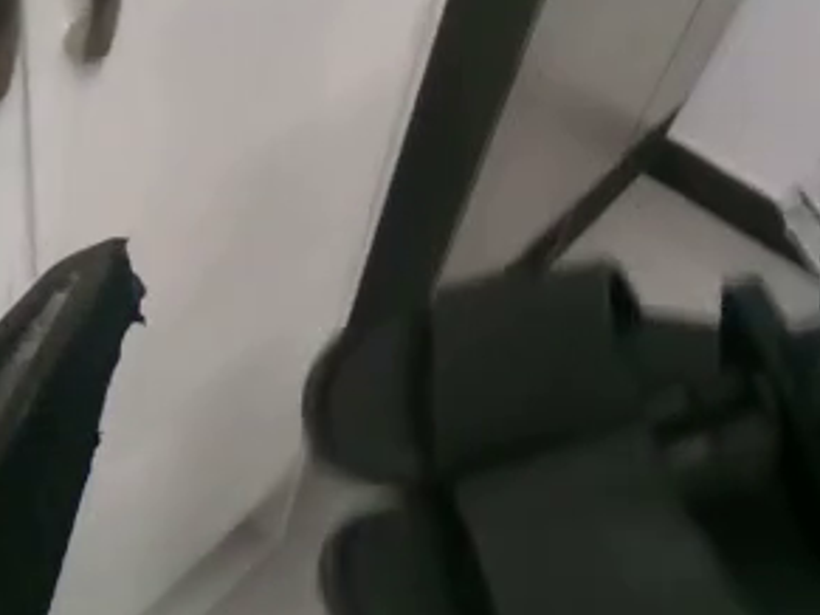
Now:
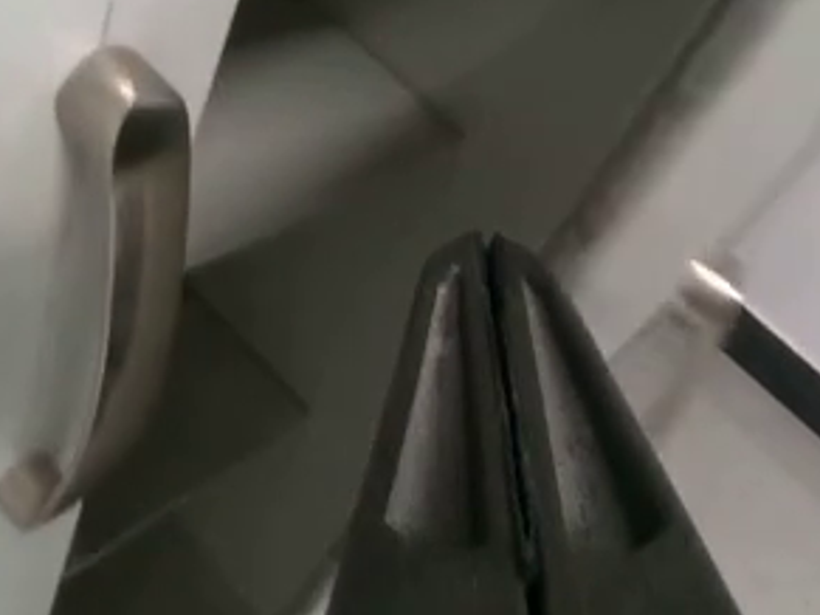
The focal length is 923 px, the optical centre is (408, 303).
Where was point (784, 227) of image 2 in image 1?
[726, 71]
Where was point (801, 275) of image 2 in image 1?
[750, 114]
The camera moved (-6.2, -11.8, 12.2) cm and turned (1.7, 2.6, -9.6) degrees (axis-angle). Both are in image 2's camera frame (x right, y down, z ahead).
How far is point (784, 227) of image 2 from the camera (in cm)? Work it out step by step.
Match in image 1: (726, 71)
Lens distortion: small
With the camera's turn undone = (726, 71) rotated by (-1.7, -2.6, 9.6) degrees = (709, 155)
Shift in x = 709 - 784 = -75 px
Pixels from centre = 709 - 408 = 301 px
Depth = (focal length * move right - pixels from centre * move ahead) / shift = (923 * (-6.2) - 301 * 12.2) / (-75) = (-5722.6 - 3672.2) / (-75) = -9394.8 / (-75) = 125.3 cm
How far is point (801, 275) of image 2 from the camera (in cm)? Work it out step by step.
Match in image 1: (750, 114)
Lens distortion: small
With the camera's turn undone = (750, 114) rotated by (-1.7, -2.6, 9.6) degrees = (726, 200)
Shift in x = 726 - 801 = -75 px
Pixels from centre = 726 - 408 = 318 px
Depth = (focal length * move right - pixels from centre * move ahead) / shift = (923 * (-6.2) - 318 * 12.2) / (-75) = (-5722.6 - 3879.6) / (-75) = -9602.2 / (-75) = 128.0 cm
